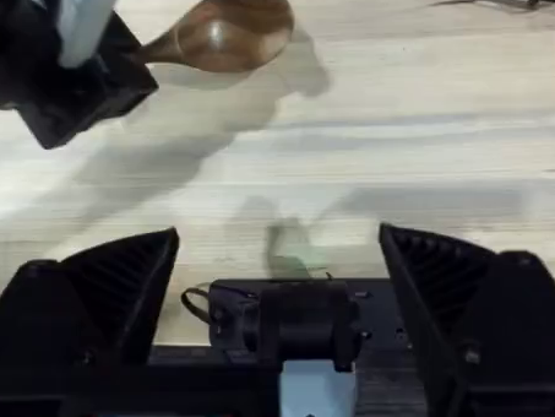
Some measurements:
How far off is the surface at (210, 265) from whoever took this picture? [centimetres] Close to 46.6cm.
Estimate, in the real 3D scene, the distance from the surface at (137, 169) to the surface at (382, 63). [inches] It comes to 10.9in.
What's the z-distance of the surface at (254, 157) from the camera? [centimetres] I'd say 46.1cm.
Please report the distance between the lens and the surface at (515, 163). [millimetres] Estimated at 442mm.
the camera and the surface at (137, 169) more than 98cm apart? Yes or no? no
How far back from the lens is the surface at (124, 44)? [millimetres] It's roughly 300mm from the lens.
